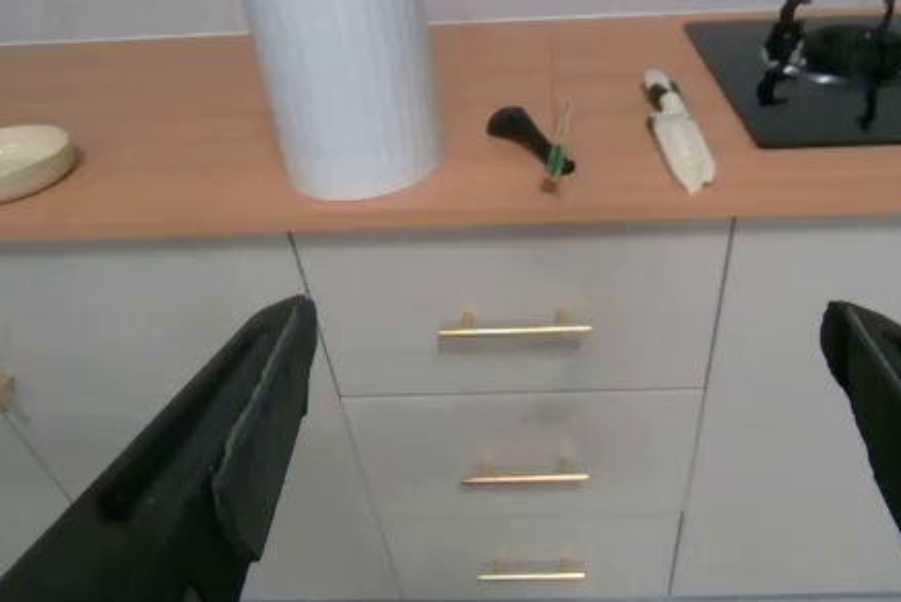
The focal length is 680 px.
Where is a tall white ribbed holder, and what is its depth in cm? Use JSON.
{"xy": [335, 15], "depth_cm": 48.4}
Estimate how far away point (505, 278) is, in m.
0.61
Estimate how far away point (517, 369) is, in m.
0.69
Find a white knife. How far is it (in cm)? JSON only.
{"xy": [680, 139], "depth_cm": 61.4}
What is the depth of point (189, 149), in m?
0.67
